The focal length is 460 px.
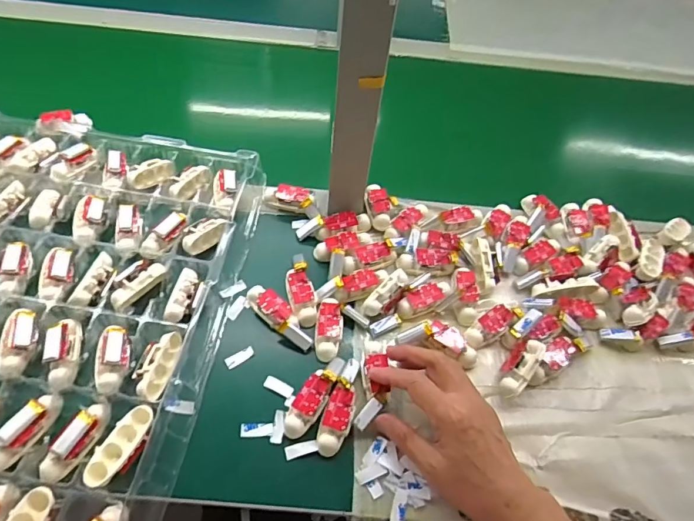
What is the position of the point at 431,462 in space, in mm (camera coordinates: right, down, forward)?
(65, 157, 359)

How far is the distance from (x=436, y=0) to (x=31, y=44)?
5.671ft

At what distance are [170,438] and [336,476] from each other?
143 mm

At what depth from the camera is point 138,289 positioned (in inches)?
16.98

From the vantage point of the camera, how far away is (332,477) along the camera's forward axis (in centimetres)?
38.6

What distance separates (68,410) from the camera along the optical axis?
38.2 centimetres

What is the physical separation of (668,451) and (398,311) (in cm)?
26.9

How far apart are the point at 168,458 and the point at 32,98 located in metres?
2.06

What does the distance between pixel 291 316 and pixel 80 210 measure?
0.25 metres

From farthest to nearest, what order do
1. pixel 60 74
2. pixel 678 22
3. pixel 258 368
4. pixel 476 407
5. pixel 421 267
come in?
pixel 60 74 > pixel 678 22 > pixel 421 267 > pixel 258 368 > pixel 476 407

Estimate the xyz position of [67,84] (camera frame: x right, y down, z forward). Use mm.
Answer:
(-1170, -735, 1867)

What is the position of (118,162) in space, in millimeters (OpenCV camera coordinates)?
(-259, -111, 507)

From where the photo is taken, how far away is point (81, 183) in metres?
0.50

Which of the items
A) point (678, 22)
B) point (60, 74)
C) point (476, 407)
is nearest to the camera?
point (476, 407)

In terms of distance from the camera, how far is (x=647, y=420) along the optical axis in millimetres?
441

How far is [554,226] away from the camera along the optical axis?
54.5cm

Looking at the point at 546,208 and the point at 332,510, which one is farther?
the point at 546,208

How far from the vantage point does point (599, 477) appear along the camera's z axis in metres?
0.40

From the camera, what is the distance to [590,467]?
1.332 ft

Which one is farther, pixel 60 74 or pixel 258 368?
pixel 60 74

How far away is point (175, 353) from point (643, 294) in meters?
0.47

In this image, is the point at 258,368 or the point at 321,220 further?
the point at 321,220

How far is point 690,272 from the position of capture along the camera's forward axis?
1.742 ft
